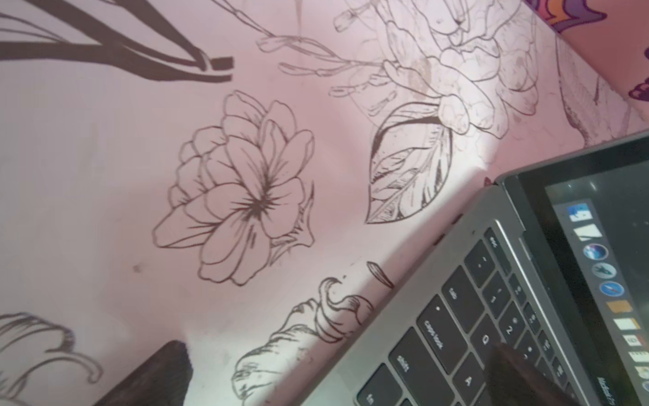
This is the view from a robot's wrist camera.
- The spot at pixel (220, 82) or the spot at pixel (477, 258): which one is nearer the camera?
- the spot at pixel (220, 82)
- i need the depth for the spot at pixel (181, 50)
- 10.6 cm
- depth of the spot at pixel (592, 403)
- 18.6 cm
